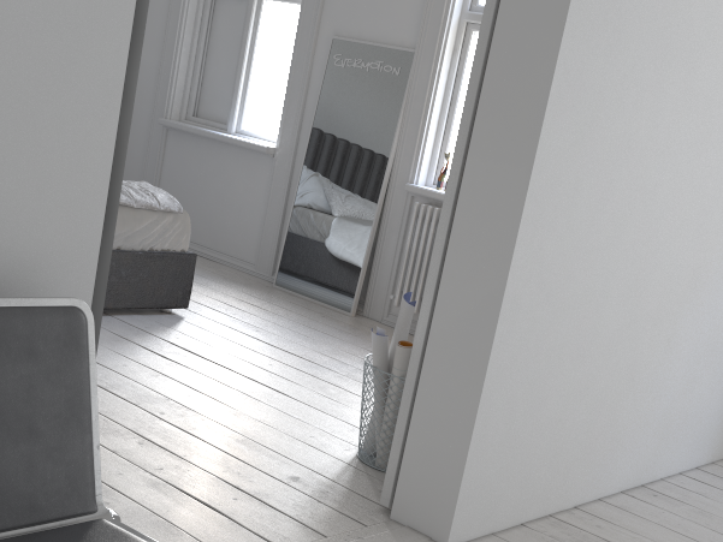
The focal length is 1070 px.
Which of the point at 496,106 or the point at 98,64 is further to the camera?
the point at 496,106

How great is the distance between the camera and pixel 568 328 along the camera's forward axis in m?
3.29

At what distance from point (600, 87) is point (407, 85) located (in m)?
3.09

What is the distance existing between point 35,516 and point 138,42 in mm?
826

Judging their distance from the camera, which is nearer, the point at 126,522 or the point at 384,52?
the point at 126,522

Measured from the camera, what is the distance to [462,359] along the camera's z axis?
3.06 meters

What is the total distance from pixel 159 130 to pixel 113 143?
18.9 feet

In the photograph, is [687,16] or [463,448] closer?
[463,448]

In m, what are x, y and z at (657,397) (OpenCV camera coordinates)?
(1.12, 0.47, 3.94)

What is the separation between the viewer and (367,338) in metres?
5.70

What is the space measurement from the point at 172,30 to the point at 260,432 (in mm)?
4345

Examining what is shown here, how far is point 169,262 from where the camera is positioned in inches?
207

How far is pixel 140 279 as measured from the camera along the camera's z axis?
16.9 ft

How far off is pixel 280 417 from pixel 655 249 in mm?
1514

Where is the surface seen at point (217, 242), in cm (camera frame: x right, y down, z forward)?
(-95, -19, 718)

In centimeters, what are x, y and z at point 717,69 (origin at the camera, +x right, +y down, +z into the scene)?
(121, -69, 360)

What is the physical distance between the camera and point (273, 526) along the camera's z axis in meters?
3.00

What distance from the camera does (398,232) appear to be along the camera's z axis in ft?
20.1

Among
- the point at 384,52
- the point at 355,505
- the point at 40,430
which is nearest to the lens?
the point at 40,430

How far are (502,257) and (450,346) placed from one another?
31cm

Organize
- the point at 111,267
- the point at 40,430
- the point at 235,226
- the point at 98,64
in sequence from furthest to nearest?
the point at 235,226 > the point at 111,267 > the point at 98,64 > the point at 40,430

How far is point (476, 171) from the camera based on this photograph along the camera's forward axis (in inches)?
119

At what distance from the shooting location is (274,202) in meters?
6.79
